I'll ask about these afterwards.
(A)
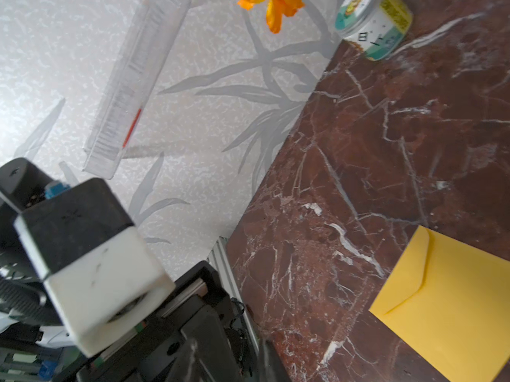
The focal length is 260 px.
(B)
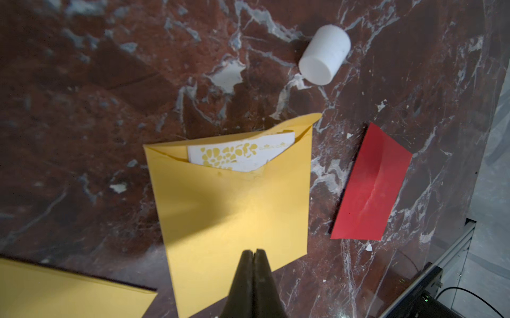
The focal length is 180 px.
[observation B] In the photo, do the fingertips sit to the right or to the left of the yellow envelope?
right
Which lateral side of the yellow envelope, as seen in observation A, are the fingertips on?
left
